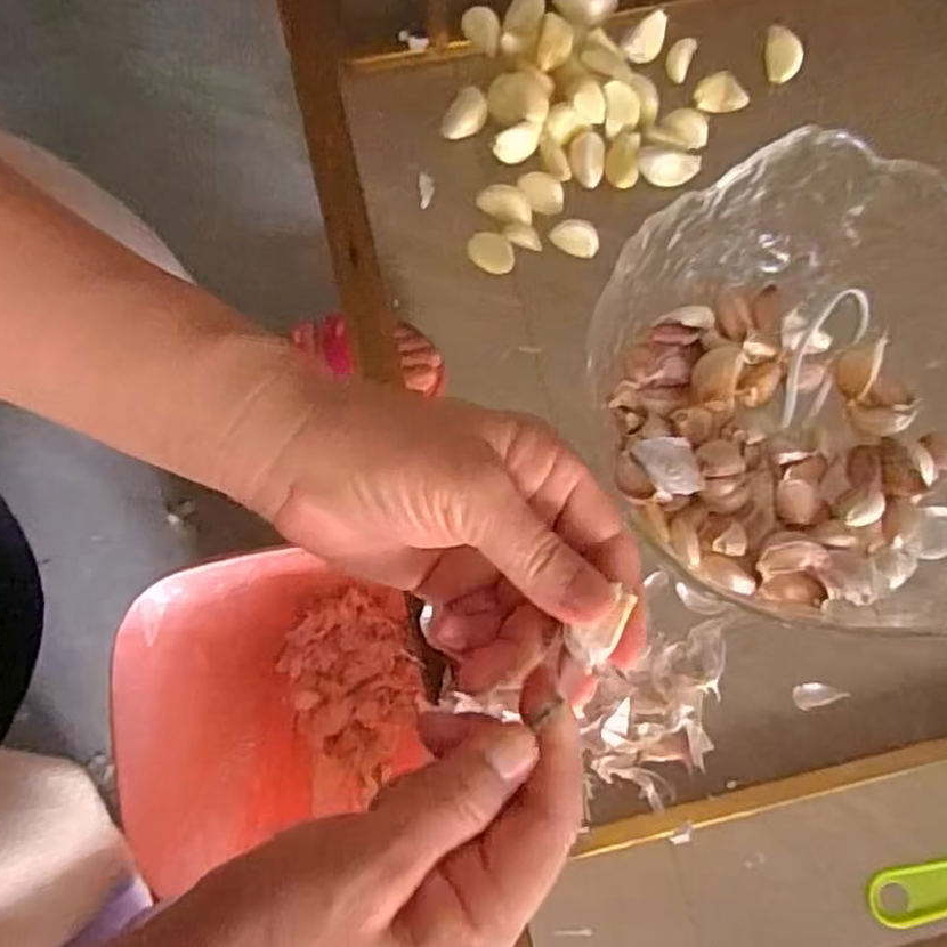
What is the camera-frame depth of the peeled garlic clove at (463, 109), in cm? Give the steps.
Edge pixels: (478, 87), (449, 140)
Actual span across the view ≈ 3.0 cm
Apparent span = √((478 - 449)² + (140 - 87)²) = 60 px
Focal length ≈ 800 px
Distance from the camera = focal length · actual span / apparent span = 800 · 3.0 / 60 = 40.0 cm
